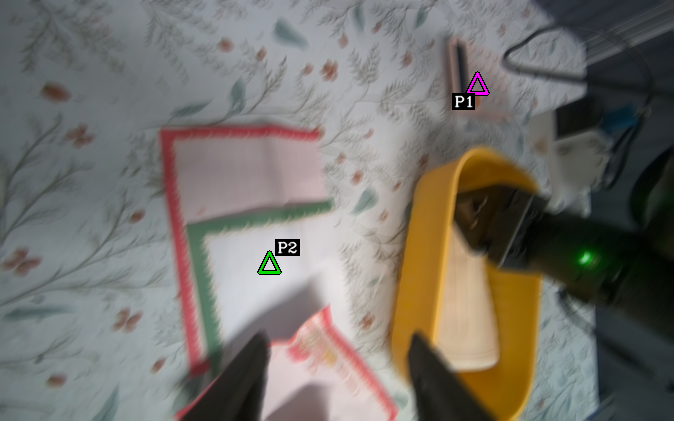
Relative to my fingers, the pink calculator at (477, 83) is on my right.
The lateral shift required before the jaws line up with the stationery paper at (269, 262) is 54 millimetres left.
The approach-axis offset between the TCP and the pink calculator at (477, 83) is 282 millimetres.
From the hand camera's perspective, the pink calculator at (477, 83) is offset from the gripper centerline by 87 millimetres up.
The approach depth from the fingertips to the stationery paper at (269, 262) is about 91 millimetres.
